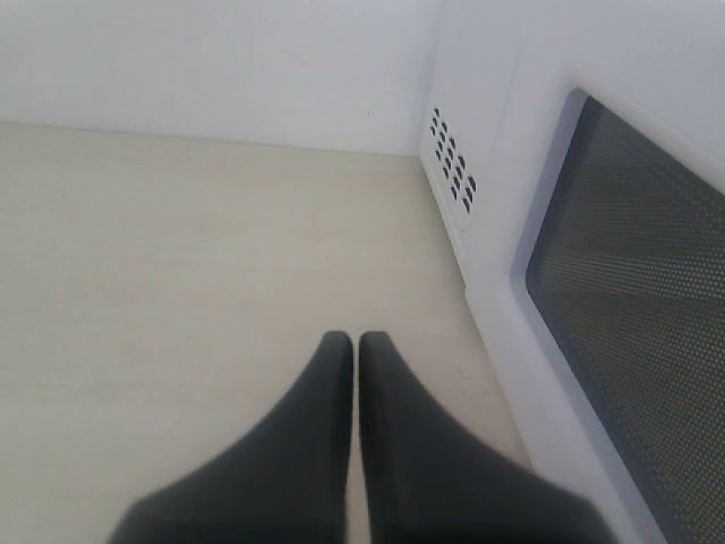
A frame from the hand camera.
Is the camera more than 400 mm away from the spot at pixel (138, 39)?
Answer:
yes
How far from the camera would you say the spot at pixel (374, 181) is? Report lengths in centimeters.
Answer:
Maybe 62.8 cm.
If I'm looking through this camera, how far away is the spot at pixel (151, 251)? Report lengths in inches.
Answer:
18.6 in or so.
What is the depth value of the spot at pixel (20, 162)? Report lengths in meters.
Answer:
Roughly 0.576 m from the viewpoint.
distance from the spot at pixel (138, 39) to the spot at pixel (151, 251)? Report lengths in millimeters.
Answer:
Around 256 mm, point to point.
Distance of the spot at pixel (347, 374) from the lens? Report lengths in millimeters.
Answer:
Close to 93 mm.
